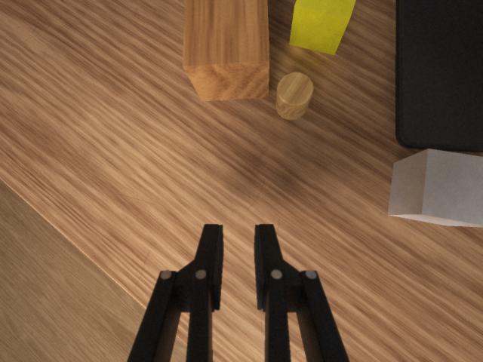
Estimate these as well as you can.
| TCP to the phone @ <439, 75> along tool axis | 8.0 centimetres |
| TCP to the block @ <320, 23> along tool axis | 9.4 centimetres |
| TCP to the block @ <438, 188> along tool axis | 0.6 centimetres |
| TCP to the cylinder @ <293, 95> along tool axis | 6.2 centimetres |
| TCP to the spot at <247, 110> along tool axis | 8.6 centimetres |
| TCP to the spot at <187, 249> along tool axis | 2.0 centimetres |
